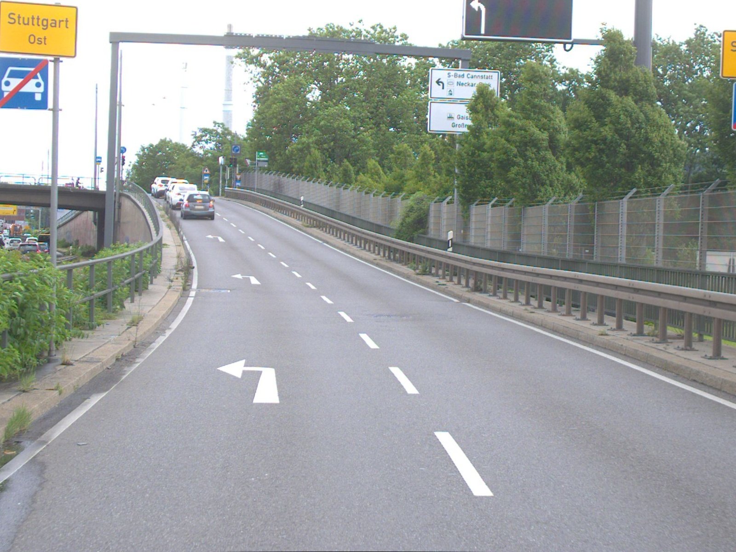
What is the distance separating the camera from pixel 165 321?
2534 cm

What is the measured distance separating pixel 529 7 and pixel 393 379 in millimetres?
18093

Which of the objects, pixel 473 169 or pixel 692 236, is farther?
pixel 473 169

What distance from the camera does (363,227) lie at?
218 feet

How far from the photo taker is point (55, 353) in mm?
16517

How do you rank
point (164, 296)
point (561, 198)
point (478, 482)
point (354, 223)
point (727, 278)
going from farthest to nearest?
1. point (354, 223)
2. point (561, 198)
3. point (164, 296)
4. point (727, 278)
5. point (478, 482)

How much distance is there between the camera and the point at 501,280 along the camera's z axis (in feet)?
124

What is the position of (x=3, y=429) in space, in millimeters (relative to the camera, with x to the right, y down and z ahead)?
(-2708, 1137, 11675)

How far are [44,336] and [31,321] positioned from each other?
62cm

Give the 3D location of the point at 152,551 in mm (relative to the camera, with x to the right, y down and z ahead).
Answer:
(-1081, 1371, 7882)

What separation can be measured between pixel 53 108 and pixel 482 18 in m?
17.0

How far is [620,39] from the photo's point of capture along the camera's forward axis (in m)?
30.4

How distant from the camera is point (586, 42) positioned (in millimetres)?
33676

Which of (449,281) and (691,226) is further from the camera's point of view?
(449,281)

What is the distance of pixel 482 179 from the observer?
4539 centimetres

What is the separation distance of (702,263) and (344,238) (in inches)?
1796

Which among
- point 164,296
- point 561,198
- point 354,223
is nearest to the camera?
point 164,296

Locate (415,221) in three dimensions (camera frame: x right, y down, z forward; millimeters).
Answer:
(1686, -1890, 55727)

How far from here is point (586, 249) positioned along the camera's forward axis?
32497 mm

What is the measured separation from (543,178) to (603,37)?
15.3 feet

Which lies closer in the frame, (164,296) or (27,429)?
(27,429)

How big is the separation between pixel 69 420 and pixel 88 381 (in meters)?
2.32

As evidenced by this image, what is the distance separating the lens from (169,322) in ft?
84.6
